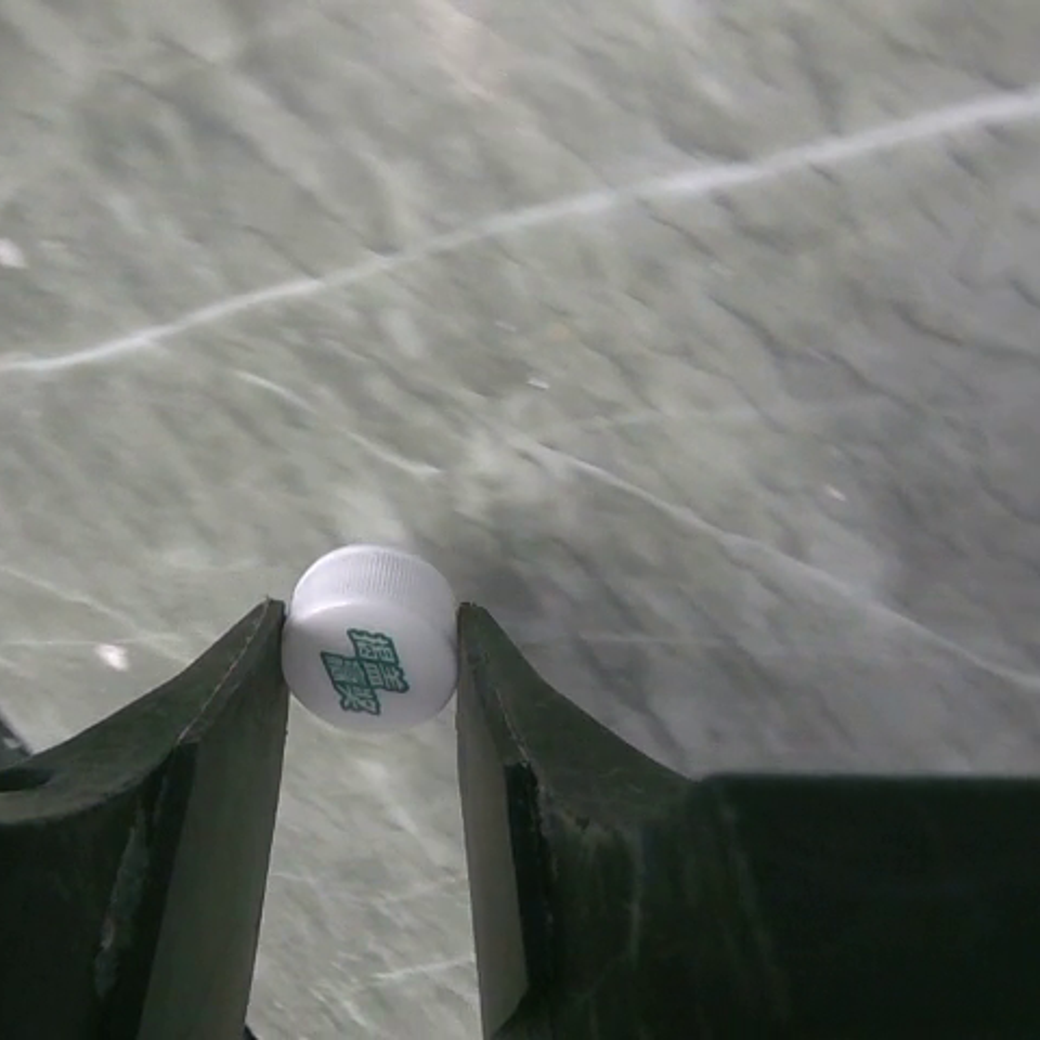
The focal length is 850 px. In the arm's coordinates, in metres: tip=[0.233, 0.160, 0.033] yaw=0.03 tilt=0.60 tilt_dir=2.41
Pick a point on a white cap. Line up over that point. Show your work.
White cap: pixel (369, 651)
Spot straight below the gripper: (371, 621)
Gap right in the picture ≈ 0.008 m
Gap up in the picture ≈ 0.007 m (measured parallel to the ground, though from here the point appears below the landing spot)
Picture right, in the arm's axes = (cos(yaw), sin(yaw)) = (cos(0.03), sin(0.03)) = (1.000, 0.030)
Picture up, in the arm's axes = (-sin(yaw), cos(yaw)) = (-0.030, 1.000)
Move = gap right × picture right + gap up × picture up = 0.008 × (1.000, 0.030) + 0.007 × (-0.030, 1.000) = (0.008, 0.007) m
New position = tip + move = (0.233, 0.160) + (0.008, 0.007) = (0.241, 0.167) m
Length of the move = √(0.008² + 0.007²) = 0.011 m
Already lined up (within 0.02 m)? 0.011 < 0.02, so yes
